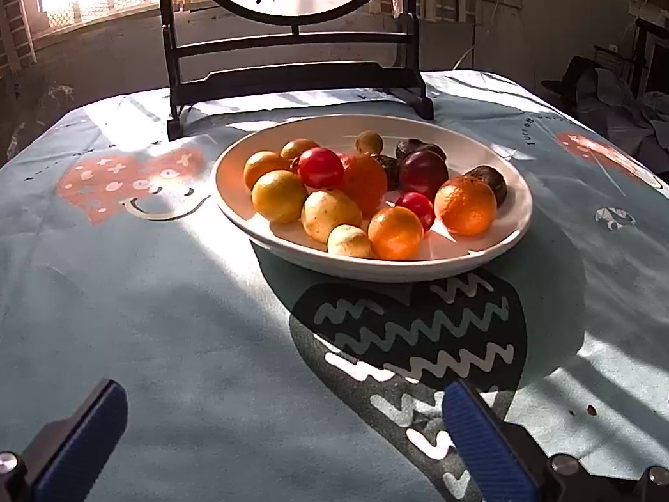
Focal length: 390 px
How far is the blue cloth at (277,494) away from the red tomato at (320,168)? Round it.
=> 20 centimetres
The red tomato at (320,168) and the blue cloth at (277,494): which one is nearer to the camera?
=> the blue cloth
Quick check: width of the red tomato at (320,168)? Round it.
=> 3 centimetres
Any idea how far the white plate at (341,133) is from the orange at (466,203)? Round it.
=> 18 centimetres
